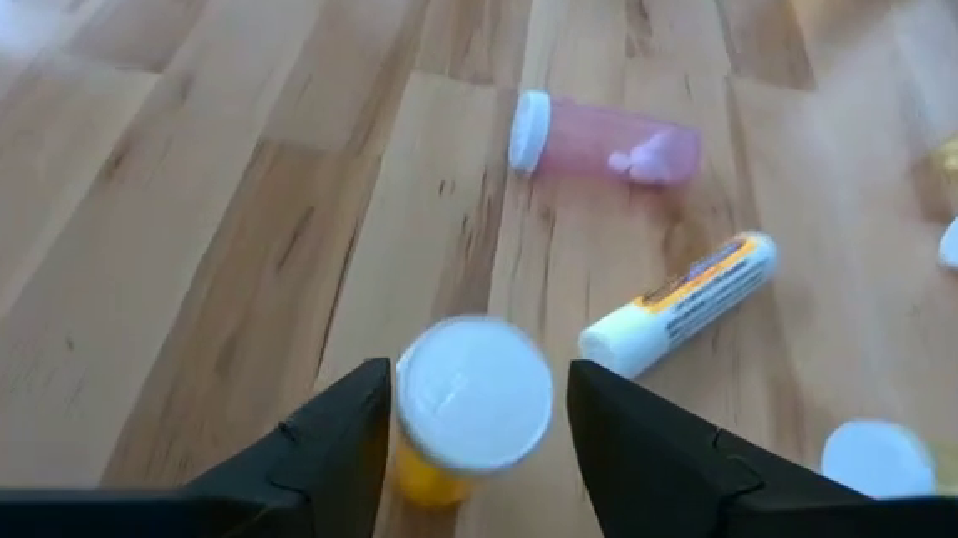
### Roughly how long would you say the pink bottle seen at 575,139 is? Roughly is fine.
7 cm

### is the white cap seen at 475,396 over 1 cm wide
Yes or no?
Yes

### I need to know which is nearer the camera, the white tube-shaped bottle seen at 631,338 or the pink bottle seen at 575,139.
The white tube-shaped bottle

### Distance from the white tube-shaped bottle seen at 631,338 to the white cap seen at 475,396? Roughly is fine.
8 cm

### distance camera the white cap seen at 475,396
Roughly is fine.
9 cm

